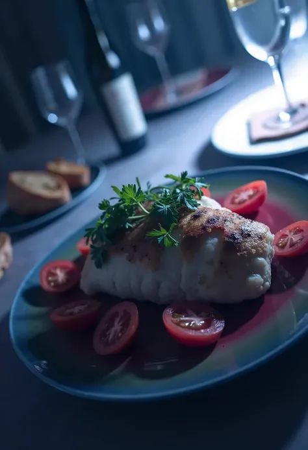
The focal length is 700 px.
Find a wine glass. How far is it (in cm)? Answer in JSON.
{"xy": [59, 99], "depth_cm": 115.2}
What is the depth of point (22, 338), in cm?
74.7
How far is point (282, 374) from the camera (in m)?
0.620
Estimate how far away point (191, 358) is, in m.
0.649
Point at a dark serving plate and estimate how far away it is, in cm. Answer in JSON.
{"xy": [187, 89], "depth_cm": 134.2}
